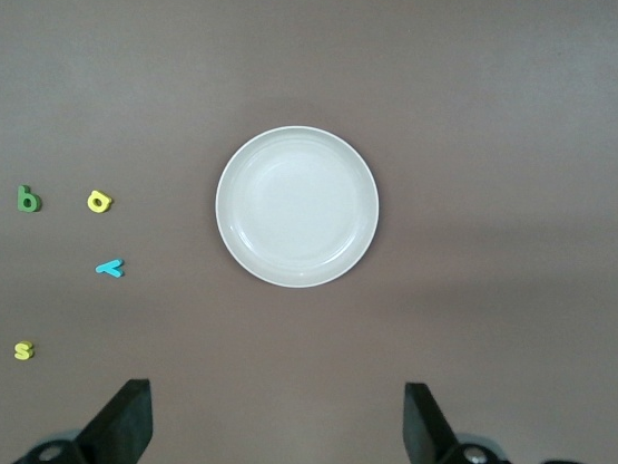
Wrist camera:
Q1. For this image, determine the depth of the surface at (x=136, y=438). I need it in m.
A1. 0.137m

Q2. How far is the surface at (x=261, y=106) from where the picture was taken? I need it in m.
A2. 0.524m

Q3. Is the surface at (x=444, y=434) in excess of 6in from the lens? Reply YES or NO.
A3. NO

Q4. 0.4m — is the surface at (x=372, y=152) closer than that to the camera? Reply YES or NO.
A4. NO

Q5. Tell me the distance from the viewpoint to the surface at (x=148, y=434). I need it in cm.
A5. 14.8cm

